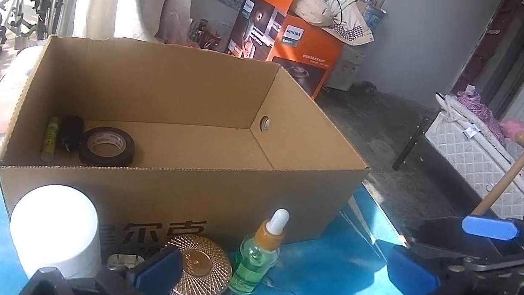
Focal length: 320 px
Input: Does the green dropper bottle seen at <260, 249> fit in 50mm of space side to side?
A) No
B) Yes
Output: B
Input: Where along the depth axis is the cardboard box seen at <205, 171>, counting from the camera?
A) 126mm
B) 214mm
C) 364mm
Output: B
Input: Tell me the distance between the camera and the knurled copper lid seen at <208, 271>.
A) 164mm
B) 232mm
Output: B
